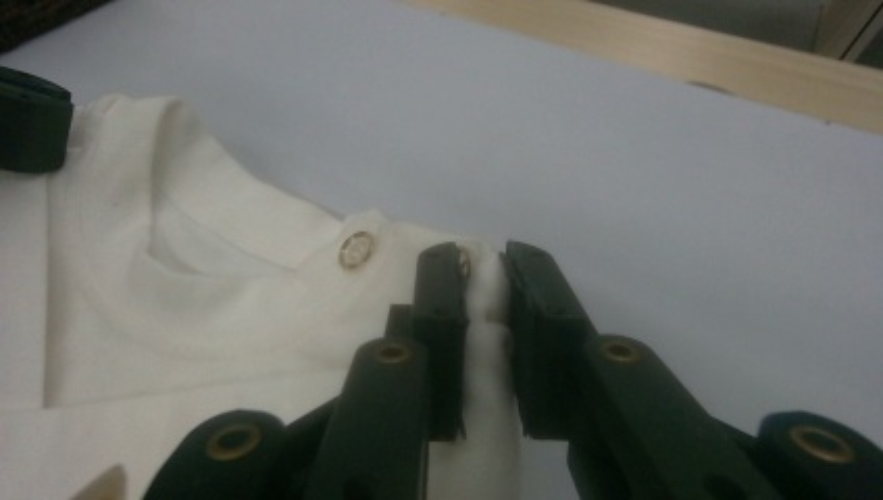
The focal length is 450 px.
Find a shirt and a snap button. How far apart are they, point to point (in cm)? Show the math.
Shirt: pixel (207, 290), depth ≈ 13.5 cm
Snap button: pixel (357, 251), depth ≈ 13.2 cm
Difference in the image plane ≈ 4.7 cm
Depth difference = 13.5 - 13.2 = 0.3 cm
Straight-line distance = √(difference in the image plane² + depth difference²) = √(4.7² + 0.3²) = 4.7 cm
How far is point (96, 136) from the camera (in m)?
0.15
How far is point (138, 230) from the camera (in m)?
0.15
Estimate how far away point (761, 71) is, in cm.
26.1
